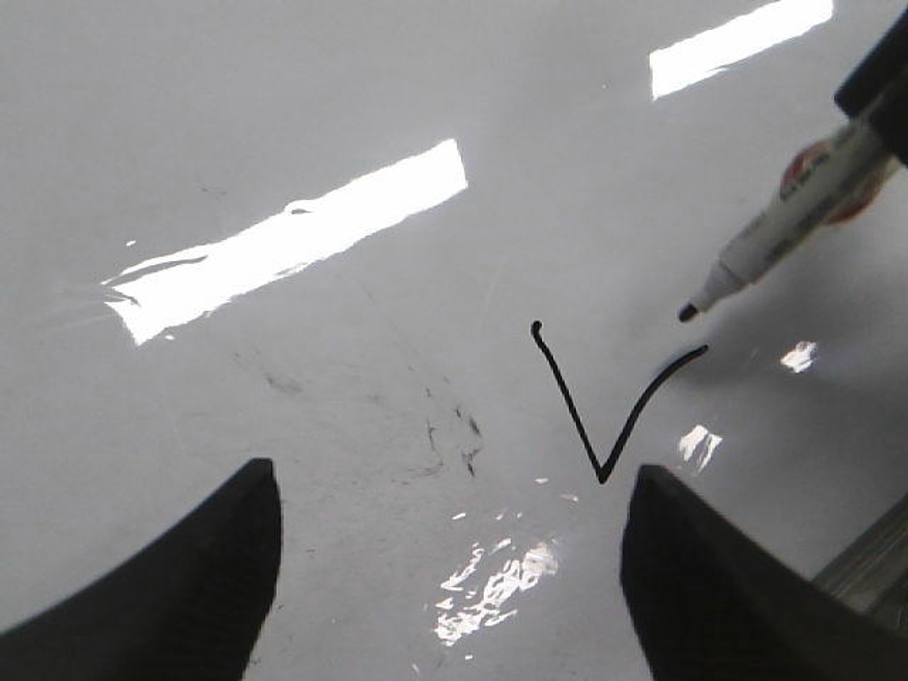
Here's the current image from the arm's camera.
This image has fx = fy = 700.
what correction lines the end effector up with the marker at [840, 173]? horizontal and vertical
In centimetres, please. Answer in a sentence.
To center the marker at [840, 173] on the tool axis, the gripper moves 11.4cm to the right and 3.8cm up.

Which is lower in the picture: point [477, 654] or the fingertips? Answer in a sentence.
In the picture, point [477, 654] appears lower than the fingertips.

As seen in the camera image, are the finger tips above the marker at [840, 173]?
No.

